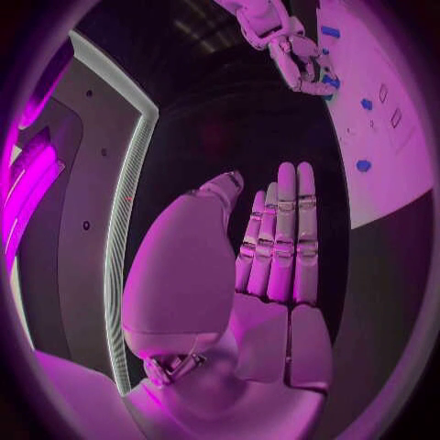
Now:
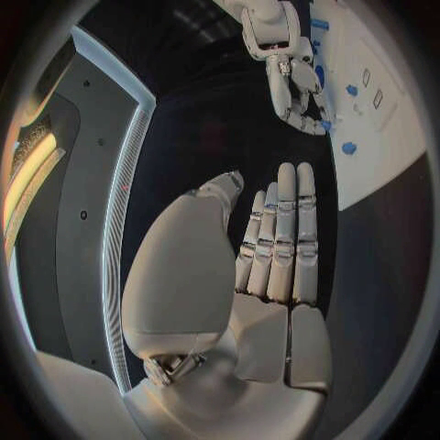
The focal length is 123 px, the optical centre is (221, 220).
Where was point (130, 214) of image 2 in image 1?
[133, 226]
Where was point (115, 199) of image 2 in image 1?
[117, 210]
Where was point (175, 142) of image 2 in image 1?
[178, 153]
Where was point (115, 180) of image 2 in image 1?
[117, 191]
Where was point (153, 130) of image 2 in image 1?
[156, 141]
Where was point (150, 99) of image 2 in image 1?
[153, 110]
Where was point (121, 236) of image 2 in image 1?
[124, 247]
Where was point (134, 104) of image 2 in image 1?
[136, 115]
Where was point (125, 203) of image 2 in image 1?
[127, 214]
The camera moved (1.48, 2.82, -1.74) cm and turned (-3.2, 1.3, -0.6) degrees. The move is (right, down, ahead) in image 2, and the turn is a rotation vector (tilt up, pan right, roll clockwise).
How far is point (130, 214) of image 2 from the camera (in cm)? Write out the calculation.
In image 1: (133, 226)
Lens distortion: too large to triangulate
Depth: about 115.6 cm
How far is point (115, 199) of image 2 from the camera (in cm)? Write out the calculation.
In image 1: (117, 210)
Lens distortion: too large to triangulate
Depth: about 105.8 cm
